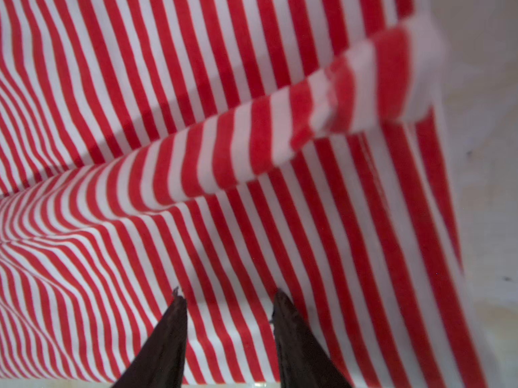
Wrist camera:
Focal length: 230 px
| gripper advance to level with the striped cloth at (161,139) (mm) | 29 |
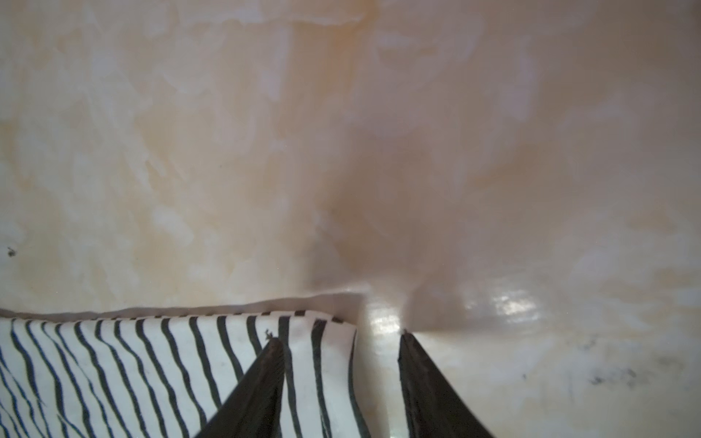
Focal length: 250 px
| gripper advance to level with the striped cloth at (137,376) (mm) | 34 |
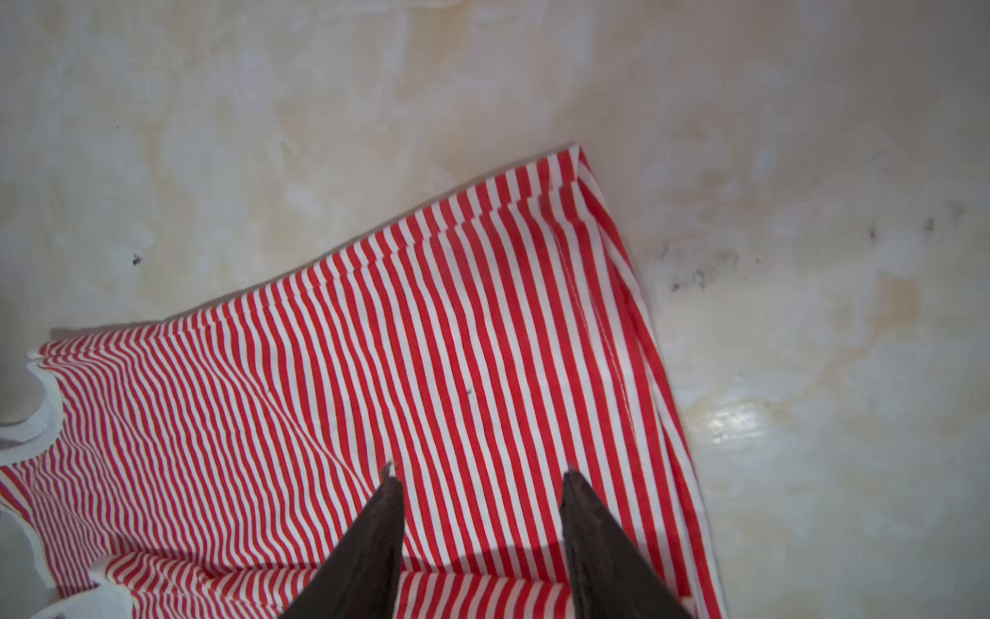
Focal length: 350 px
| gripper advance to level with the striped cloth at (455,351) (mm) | 84 |
